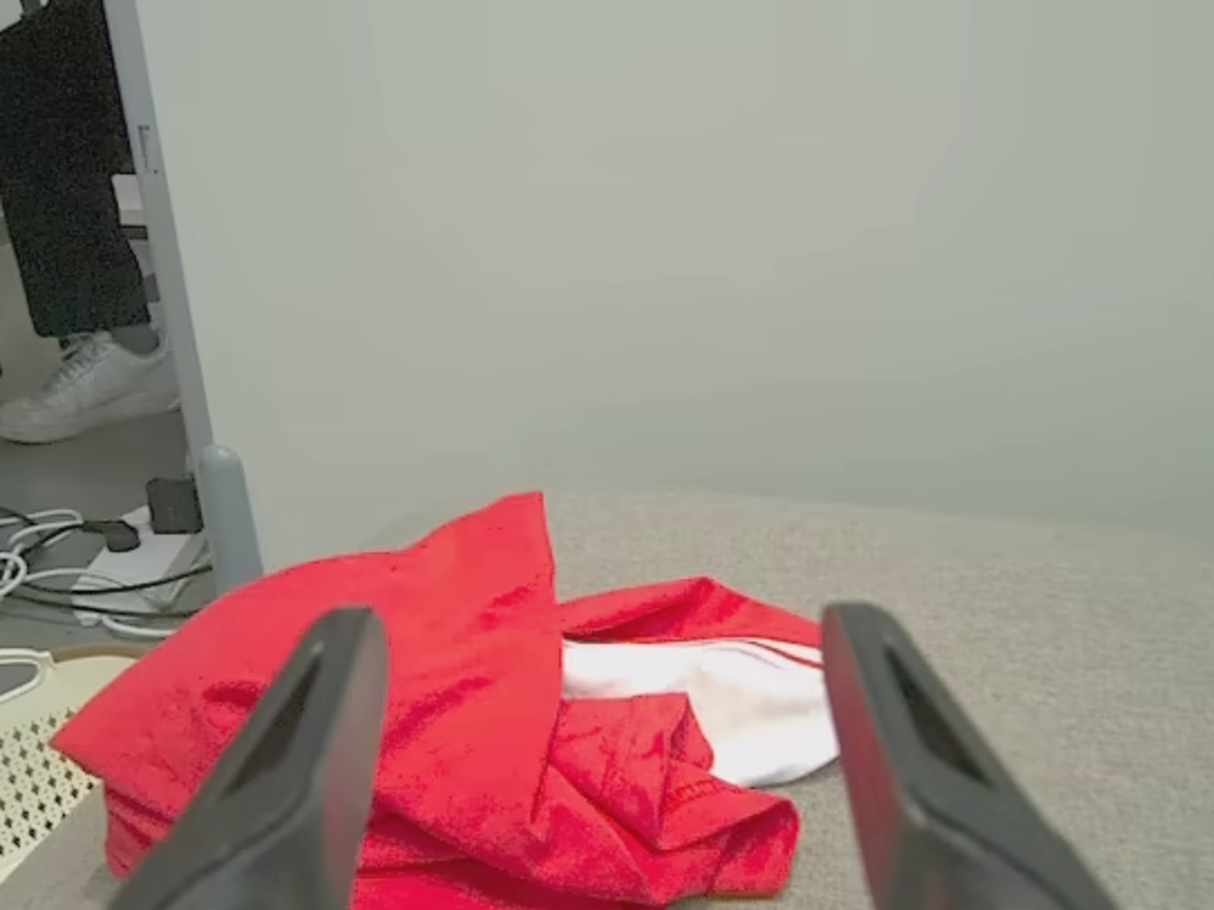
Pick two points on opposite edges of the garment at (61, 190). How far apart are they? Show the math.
Actual size: about 46.5 cm
Endpoints: (28, 14), (89, 332)
Size in pixels = sqrt((89 - 28)^2 + (332 - 14)^2) = 324 px
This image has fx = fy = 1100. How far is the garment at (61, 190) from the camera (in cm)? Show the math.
Depth = focal length * actual size / size in pixels = 1100 * 46.5 / 324 = 157.9 cm
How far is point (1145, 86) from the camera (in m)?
0.67
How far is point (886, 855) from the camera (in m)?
0.09
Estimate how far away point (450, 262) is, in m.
0.84
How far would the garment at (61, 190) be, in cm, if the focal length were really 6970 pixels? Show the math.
Depth = focal length * actual size / size in pixels = 6970 * 46.5 / 324 = 1000.3 cm
